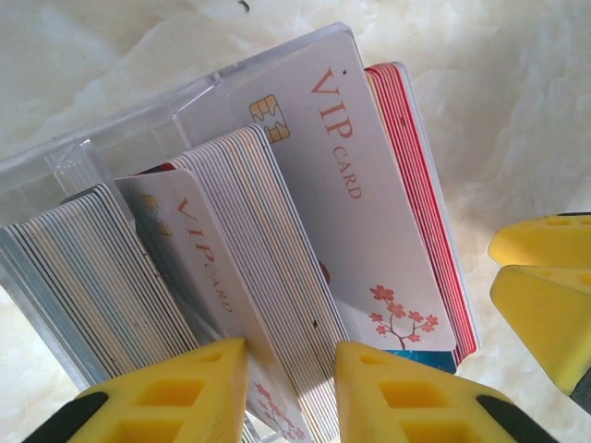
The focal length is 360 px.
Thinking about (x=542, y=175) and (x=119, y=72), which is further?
(x=542, y=175)

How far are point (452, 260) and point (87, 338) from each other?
3.68 inches

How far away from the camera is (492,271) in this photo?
0.21 meters

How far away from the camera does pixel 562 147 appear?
21.2 cm

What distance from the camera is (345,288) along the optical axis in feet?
0.35

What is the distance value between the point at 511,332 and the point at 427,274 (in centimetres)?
17.2

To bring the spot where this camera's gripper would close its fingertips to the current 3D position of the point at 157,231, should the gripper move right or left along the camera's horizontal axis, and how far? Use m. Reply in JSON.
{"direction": "left", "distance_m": 0.034}

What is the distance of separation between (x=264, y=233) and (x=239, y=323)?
0.078ft

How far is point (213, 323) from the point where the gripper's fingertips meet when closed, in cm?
2.3

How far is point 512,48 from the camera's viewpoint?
0.614 ft

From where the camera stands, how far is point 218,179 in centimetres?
7.5

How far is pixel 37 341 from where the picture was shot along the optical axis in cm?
13.1

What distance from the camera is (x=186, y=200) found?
3.01 inches

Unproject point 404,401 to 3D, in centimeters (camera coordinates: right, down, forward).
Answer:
(2.3, 3.5, 7.1)

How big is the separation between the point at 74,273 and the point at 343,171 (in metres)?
0.07

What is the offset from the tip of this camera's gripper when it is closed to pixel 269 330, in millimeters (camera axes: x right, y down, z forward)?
(-5, -10, -12)

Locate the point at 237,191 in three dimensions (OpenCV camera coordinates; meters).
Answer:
(-0.011, -0.007, 0.077)

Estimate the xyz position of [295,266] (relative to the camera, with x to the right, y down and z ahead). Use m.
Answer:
(0.001, 0.010, 0.085)

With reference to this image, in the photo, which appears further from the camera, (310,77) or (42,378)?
(42,378)

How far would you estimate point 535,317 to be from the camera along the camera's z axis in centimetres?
12.2

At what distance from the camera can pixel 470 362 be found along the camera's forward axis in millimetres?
214

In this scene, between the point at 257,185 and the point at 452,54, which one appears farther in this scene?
the point at 452,54

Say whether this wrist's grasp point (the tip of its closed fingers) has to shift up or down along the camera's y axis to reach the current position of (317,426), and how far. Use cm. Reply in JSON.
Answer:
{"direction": "down", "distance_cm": 1.7}

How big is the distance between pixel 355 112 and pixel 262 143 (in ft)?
0.08

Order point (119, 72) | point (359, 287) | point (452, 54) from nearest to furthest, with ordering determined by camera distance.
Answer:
1. point (359, 287)
2. point (119, 72)
3. point (452, 54)

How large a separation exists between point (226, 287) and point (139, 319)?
0.03 m

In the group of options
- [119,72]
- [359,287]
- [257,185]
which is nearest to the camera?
[257,185]
